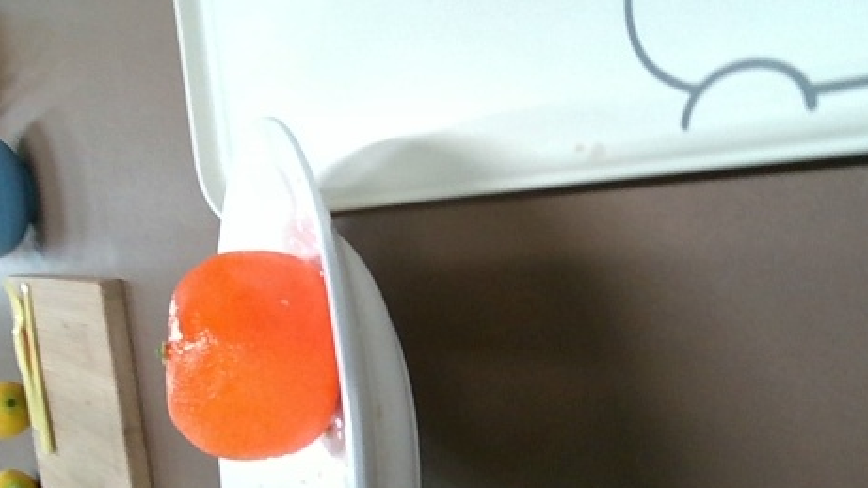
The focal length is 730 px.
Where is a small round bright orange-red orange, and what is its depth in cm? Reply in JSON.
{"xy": [249, 349], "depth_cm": 21.2}
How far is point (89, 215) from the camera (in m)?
0.55
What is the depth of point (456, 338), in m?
0.26
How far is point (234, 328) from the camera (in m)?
0.21
